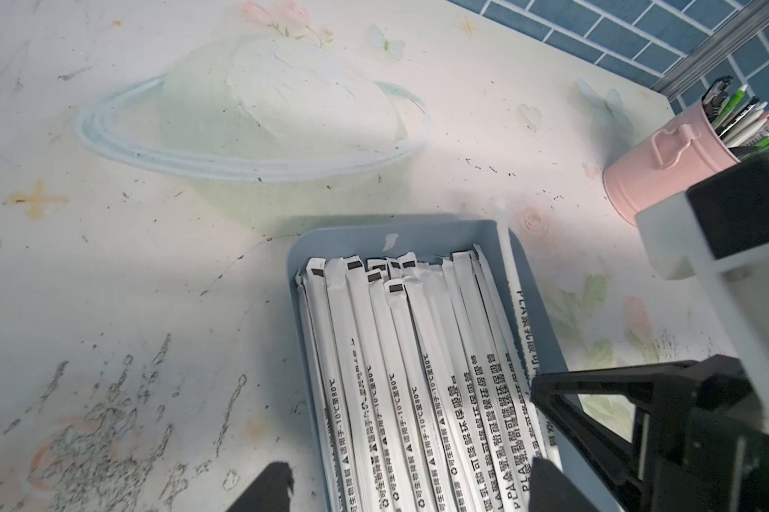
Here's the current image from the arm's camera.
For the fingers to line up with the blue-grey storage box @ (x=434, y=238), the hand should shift 2.0 cm to the right.
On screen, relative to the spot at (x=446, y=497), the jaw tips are higher.
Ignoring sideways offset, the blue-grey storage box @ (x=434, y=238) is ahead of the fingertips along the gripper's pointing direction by 18.4 cm.
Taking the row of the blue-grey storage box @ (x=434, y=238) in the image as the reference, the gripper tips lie below it.
